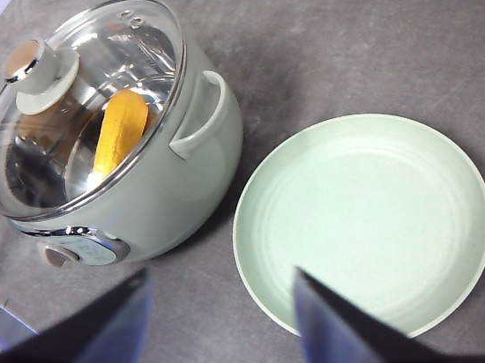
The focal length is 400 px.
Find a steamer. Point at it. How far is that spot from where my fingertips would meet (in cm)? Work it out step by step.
Where the fingertips would meet: at (221, 277), depth ~ 13.4 cm
Steamer: at (154, 166), depth ~ 31.6 cm
Forward = object depth - fingertip depth = 31.6 - 13.4 = 18.2 cm
Right of the fingertips ~ -5.4 cm
Down from the fingertips ~ -5.3 cm
Distance = sqrt(forward**2 + right**2 + down**2) = sqrt(18.2**2 + (-5.4)**2 + (-5.3)**2) = 19.7 cm
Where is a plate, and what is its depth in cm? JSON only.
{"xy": [365, 219], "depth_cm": 33.9}
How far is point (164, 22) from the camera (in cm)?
35.6
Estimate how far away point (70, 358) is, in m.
0.08
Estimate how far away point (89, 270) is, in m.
0.47
